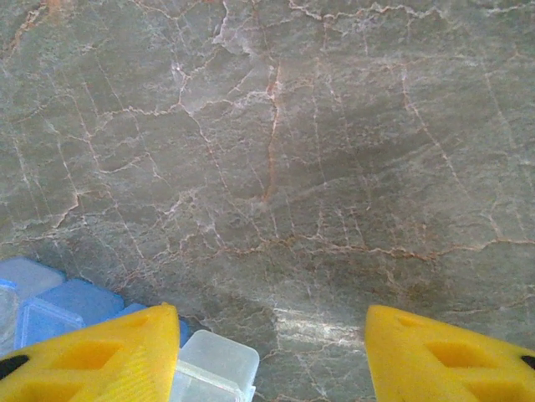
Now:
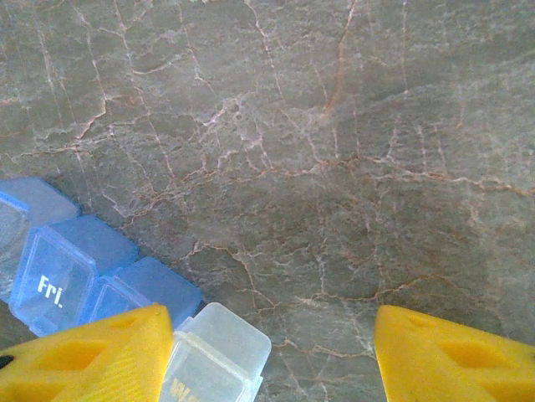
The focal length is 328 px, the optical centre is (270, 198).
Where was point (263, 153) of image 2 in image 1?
[217, 235]
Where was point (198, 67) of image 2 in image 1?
[155, 167]
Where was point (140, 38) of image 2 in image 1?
[104, 144]
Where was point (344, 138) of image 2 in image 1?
[281, 221]
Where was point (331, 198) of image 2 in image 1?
[276, 269]
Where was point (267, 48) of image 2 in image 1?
[211, 151]
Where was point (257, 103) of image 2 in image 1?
[208, 195]
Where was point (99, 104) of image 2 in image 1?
[72, 198]
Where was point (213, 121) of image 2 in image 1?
[172, 210]
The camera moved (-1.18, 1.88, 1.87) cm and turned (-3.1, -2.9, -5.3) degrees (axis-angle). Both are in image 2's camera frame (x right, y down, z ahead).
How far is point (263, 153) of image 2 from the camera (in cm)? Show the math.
In image 1: (217, 235)
Lens distortion: small
Without the rotation = (217, 235) rotated by (3.1, 2.9, 5.3) degrees = (232, 213)
Shift in y = 213 - 153 = 60 px
Pixels from centre = 213 - 198 = 15 px
Depth = (focal length × move down - pixels from centre × move ahead) / shift = (328 × 1.88 - 15 × 1.87) / 60 = (616.64 - 28.05) / 60 = 588.59 / 60 = 9.8 cm
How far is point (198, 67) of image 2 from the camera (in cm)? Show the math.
In image 1: (155, 167)
Lens distortion: small
Without the rotation = (155, 167) rotated by (3.1, 2.9, 5.3) degrees = (177, 140)
Shift in y = 140 - 67 = 73 px
Pixels from centre = 140 - 198 = -58 px
Depth = (focal length × move down - pixels from centre × move ahead) / shift = (328 × 1.88 - (-58) × 1.87) / 73 = (616.64 - (-108.46)) / 73 = 725.1 / 73 = 9.9 cm
